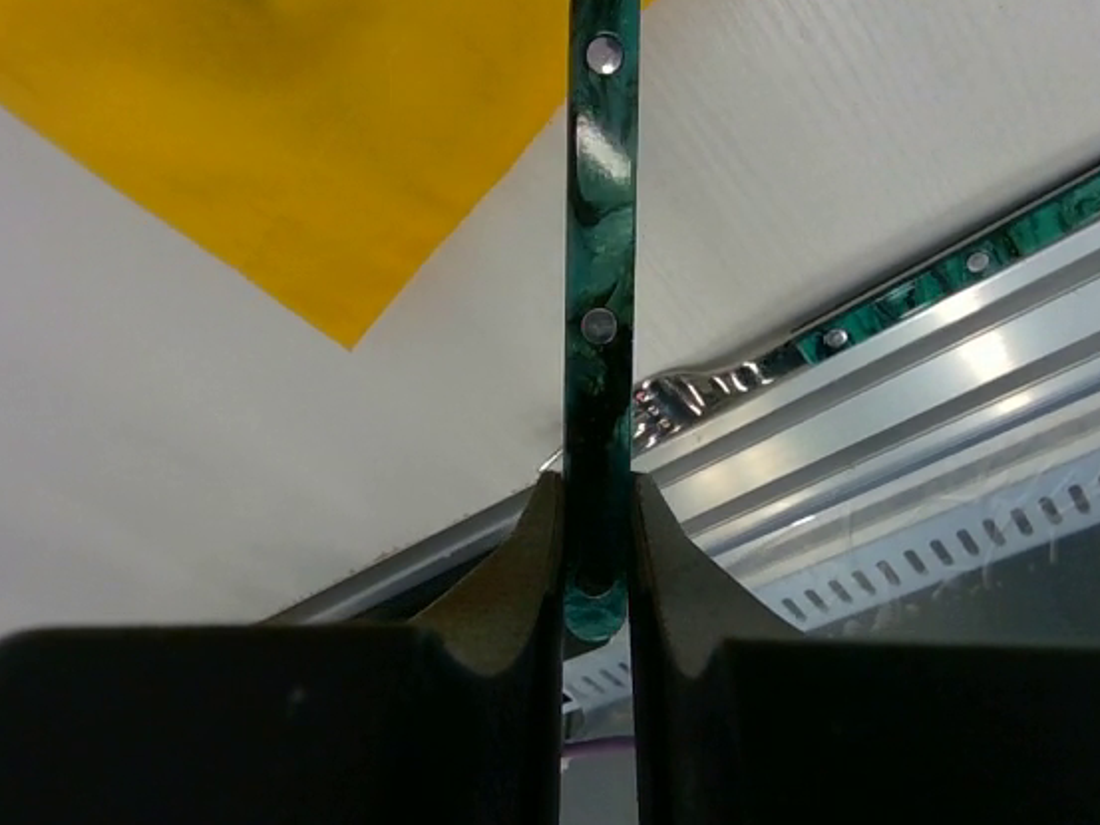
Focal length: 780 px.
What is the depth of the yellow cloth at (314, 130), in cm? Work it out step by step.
Real size: about 14.1 cm
Endpoints: (38, 130), (538, 130)
Apparent size = 538 - 38 = 500 px
Distance = focal length * real size / apparent size = 780 * 14.1 / 500 = 22.0 cm
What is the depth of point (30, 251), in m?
0.252
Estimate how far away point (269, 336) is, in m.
0.269
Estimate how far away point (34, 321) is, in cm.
26.9
